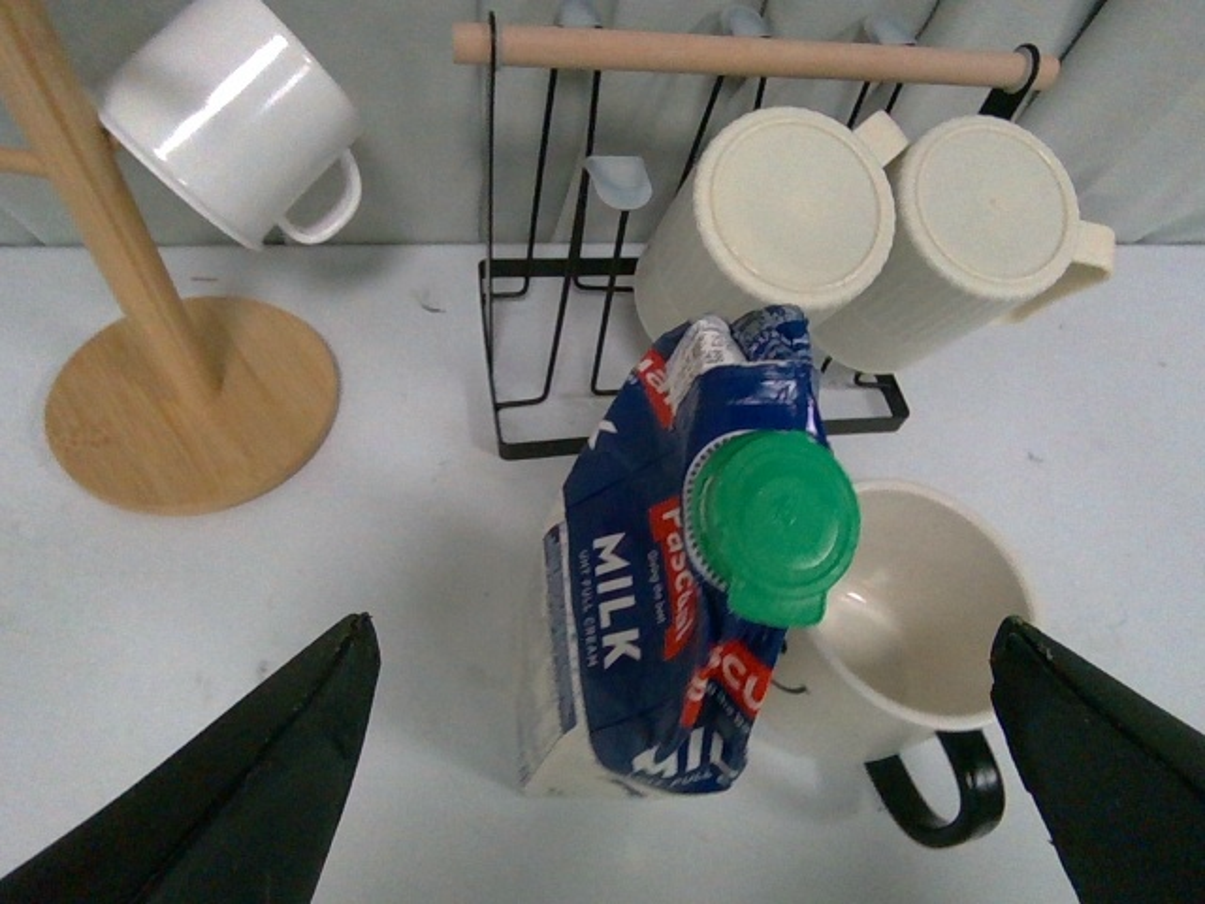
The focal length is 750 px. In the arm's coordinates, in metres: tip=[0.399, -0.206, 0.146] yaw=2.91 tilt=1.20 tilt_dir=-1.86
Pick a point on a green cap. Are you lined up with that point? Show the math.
Green cap: pixel (771, 526)
Spot straight below the gripper: (524, 893)
Gap right in the image ≈ 0.026 m
Gap up in the image ≈ 0.031 m
Image right, in the arm's axes = (cos(yaw), sin(yaw)) = (cos(2.91), sin(2.91)) = (-0.973, 0.230)
Image up, in the arm's axes = (-sin(yaw), cos(yaw)) = (-0.230, -0.973)
Move = gap right · image right + gap up · image up = 0.026 · (-0.973, 0.230) + 0.031 · (-0.230, -0.973) = (-0.032, -0.024) m
New position = tip + move = (0.399, -0.206) + (-0.032, -0.024) = (0.367, -0.230) m
Distance to move = √((-0.032)² + (-0.024)²) = 0.040 m
Lined up (within 0.02 m)? 0.040 ≥ 0.02, so no
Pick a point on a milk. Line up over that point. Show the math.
Milk: pixel (650, 631)
Spot straight below the gripper: (524, 893)
Gap right in the image ≈ 0.018 m
Gap up in the image ≈ 0.039 m
Image right, in the arm's axes = (cos(yaw), sin(yaw)) = (cos(2.91), sin(2.91)) = (-0.973, 0.230)
Image up, in the arm's axes = (-sin(yaw), cos(yaw)) = (-0.230, -0.973)
Move = gap right · image right + gap up · image up = 0.018 · (-0.973, 0.230) + 0.039 · (-0.230, -0.973) = (-0.026, -0.034) m
New position = tip + move = (0.399, -0.206) + (-0.026, -0.034) = (0.373, -0.240) m
Distance to move = √((-0.026)² + (-0.034)²) = 0.043 m
Lined up before the move (within 0.02 m)? 0.043 ≥ 0.02, so no
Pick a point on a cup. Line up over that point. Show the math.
Cup: pixel (932, 611)
Spot straight below the gripper: (524, 893)
Gap right in the image ≈ 0.163 m
Gap up in the image ≈ 0.105 m
Image right, in the arm's axes = (cos(yaw), sin(yaw)) = (cos(2.91), sin(2.91)) = (-0.973, 0.230)
Image up, in the arm's axes = (-sin(yaw), cos(yaw)) = (-0.230, -0.973)
Move = gap right · image right + gap up · image up = 0.163 · (-0.973, 0.230) + 0.105 · (-0.230, -0.973) = (-0.183, -0.065) m
New position = tip + move = (0.399, -0.206) + (-0.183, -0.065) = (0.216, -0.271) m
Distance to move = √((-0.183)² + (-0.065)²) = 0.194 m
Lined up before the move (within 0.02 m)? 0.194 ≥ 0.02, so no
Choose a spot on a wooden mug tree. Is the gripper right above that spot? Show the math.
Wooden mug tree: pixel (191, 387)
Spot straight below the gripper: (524, 893)
Gap right in the image ≈ -0.166 m
Gap up in the image ≈ 0.187 m
Image right, in the arm's axes = (cos(yaw), sin(yaw)) = (cos(2.91), sin(2.91)) = (-0.973, 0.230)
Image up, in the arm's axes = (-sin(yaw), cos(yaw)) = (-0.230, -0.973)
Move = gap right · image right + gap up · image up = -0.166 · (-0.973, 0.230) + 0.187 · (-0.230, -0.973) = (0.119, -0.220) m
New position = tip + move = (0.399, -0.206) + (0.119, -0.220) = (0.518, -0.426) m
Distance to move = √(0.119² + (-0.220)²) = 0.250 m
Lined up (within 0.02 m)? 0.250 ≥ 0.02, so no
